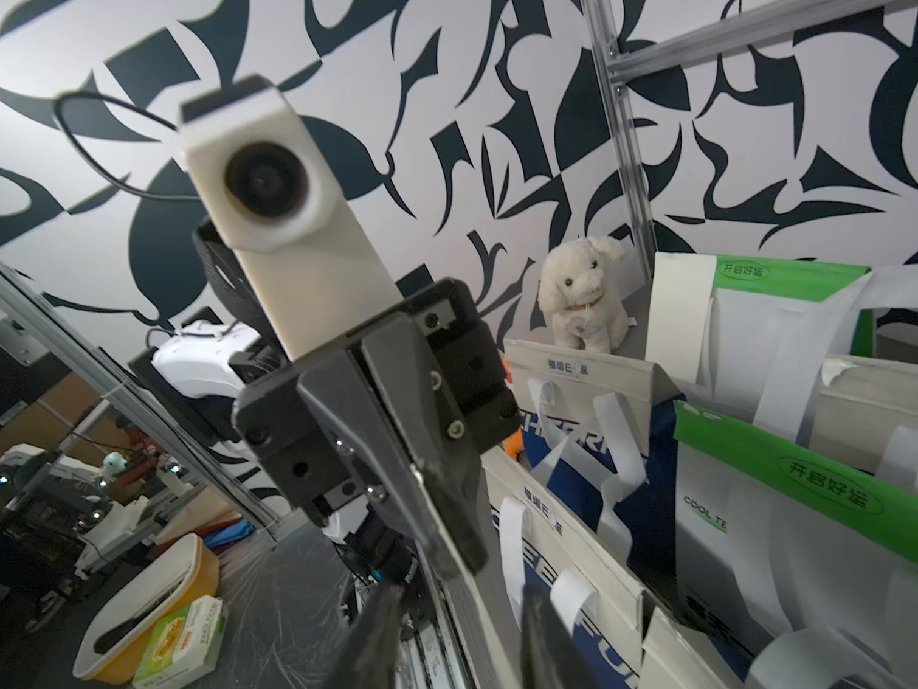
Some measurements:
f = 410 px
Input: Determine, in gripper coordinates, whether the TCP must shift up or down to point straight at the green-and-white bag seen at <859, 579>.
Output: Down.
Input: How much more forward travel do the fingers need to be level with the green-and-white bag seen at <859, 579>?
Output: 10 centimetres.
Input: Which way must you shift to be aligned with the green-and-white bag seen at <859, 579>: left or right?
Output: Right.
